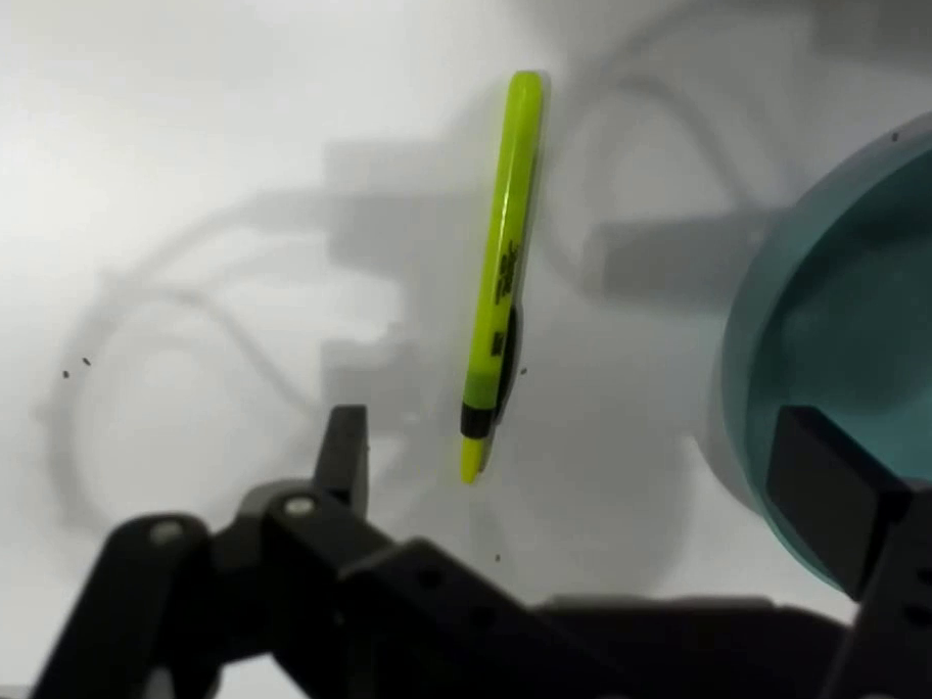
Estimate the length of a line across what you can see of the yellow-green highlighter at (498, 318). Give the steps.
Physical span ≈ 15.3 cm
Opposite edges: (475, 479), (534, 72)
Span in pixels = √((534 - 475)² + (479 - 72)²) = 411 px
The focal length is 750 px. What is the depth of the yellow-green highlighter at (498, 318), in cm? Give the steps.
Depth = focal length · physical span / span in pixels = 750 · 15.3 / 411 = 27.9 cm
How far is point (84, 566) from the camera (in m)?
0.317
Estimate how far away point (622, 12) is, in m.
0.253
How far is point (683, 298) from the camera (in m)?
0.286
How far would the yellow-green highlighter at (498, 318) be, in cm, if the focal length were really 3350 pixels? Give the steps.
Depth = focal length · physical span / span in pixels = 3350 · 15.3 / 411 = 124.7 cm
